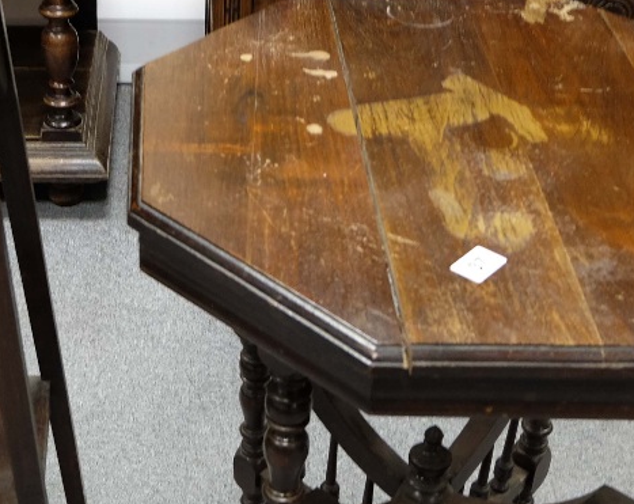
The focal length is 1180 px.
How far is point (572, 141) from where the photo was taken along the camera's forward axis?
4.54 ft

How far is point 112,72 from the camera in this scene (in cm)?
305

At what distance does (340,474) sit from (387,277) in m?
1.02

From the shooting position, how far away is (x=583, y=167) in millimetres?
1337

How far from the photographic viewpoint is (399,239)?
1.20 meters

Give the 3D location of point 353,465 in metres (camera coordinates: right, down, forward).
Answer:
(0.07, 0.39, 2.13)

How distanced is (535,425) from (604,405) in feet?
2.25

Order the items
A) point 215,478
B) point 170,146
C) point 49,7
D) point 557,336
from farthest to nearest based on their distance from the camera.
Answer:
point 49,7 → point 215,478 → point 170,146 → point 557,336

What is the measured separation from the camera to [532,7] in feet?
5.57

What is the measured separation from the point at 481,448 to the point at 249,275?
0.70 meters

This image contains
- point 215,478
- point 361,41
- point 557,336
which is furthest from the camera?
point 215,478

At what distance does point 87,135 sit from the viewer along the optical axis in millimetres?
2624

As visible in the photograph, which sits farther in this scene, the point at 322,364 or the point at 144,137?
the point at 144,137

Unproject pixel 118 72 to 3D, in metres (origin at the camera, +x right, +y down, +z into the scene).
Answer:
(-0.53, -0.47, 3.15)

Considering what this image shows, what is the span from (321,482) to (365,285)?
3.32ft

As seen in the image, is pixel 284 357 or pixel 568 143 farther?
pixel 568 143

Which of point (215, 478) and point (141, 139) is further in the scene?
point (215, 478)

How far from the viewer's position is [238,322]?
3.93 feet

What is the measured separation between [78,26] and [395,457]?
1782mm

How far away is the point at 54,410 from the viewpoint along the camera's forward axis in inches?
65.2

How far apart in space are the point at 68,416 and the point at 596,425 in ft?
3.46

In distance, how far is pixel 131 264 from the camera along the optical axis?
256 cm

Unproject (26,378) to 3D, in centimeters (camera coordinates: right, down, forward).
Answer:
(-33, 14, 132)
